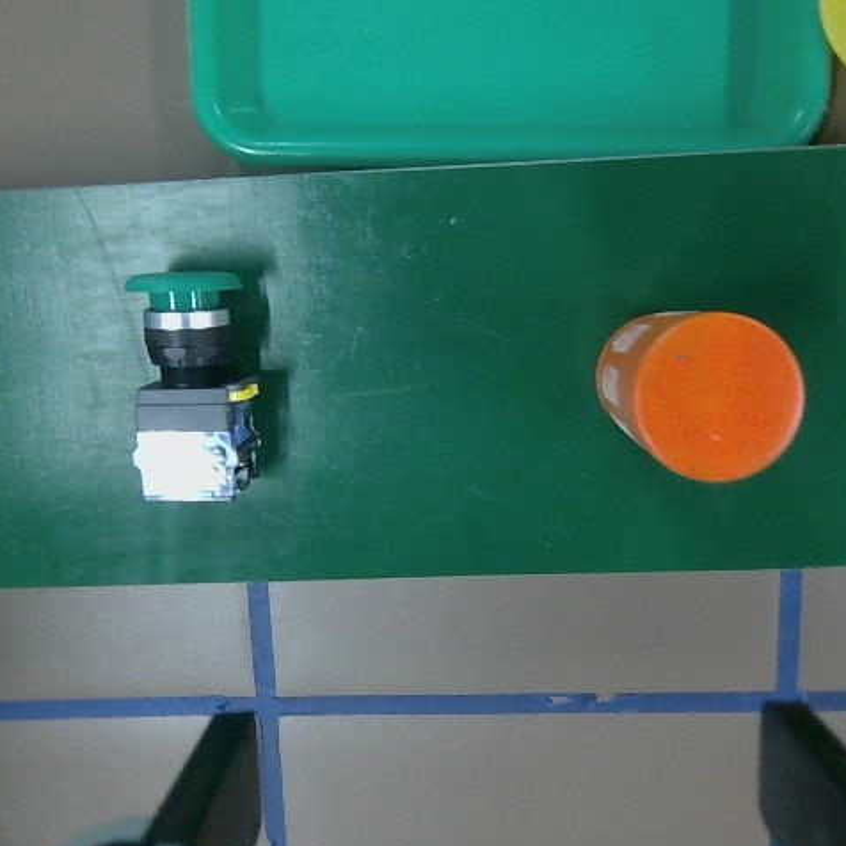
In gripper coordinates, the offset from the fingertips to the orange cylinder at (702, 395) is 5.6 centimeters right, 5.9 centimeters up and 6.4 centimeters forward.
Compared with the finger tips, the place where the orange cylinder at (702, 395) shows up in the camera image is higher.
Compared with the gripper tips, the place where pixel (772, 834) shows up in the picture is lower.
